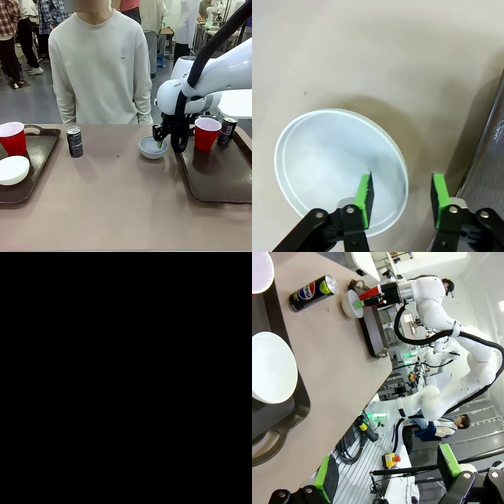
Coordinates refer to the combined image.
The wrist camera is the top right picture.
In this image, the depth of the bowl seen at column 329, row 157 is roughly 20.0 centimeters.
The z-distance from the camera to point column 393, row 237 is 21.4 centimeters.
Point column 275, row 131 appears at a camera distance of 21.0 centimeters.
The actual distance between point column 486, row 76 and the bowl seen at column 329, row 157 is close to 16.5 centimeters.
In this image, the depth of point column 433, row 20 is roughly 14.9 centimeters.
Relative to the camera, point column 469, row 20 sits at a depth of 14.2 centimeters.
